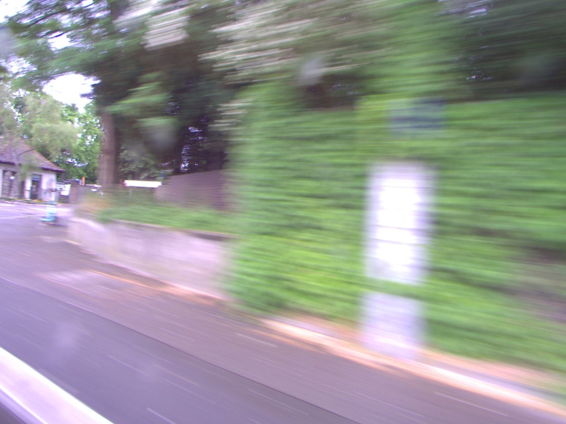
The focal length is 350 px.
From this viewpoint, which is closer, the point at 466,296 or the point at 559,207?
the point at 559,207

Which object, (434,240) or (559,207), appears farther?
(434,240)

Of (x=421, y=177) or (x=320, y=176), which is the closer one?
(x=421, y=177)

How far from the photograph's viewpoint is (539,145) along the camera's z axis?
11.9 ft

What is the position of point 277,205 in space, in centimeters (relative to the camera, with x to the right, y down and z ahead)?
(-8, -8, 465)

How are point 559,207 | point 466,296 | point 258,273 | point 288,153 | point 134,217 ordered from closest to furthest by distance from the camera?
point 559,207, point 466,296, point 258,273, point 288,153, point 134,217

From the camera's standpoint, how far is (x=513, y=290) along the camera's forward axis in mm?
3659

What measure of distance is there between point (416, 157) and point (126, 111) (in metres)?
5.47

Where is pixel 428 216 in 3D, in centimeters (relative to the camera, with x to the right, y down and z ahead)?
(160, 4, 395)

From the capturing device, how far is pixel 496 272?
3557 mm

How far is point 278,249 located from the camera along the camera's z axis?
4.63 m

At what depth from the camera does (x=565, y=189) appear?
3.37 meters

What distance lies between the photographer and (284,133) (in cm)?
469

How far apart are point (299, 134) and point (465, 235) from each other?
7.57 ft

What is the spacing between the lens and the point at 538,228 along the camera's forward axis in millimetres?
3374

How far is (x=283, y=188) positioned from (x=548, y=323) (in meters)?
3.13

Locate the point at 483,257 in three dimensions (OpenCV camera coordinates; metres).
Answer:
(2.05, 0.45, 3.69)

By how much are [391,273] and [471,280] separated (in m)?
0.79

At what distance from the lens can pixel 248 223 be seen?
183 inches

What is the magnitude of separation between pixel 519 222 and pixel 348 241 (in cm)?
171

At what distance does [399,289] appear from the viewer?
147 inches

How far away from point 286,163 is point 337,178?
2.31 feet

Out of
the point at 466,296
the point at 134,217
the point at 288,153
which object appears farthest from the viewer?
the point at 134,217
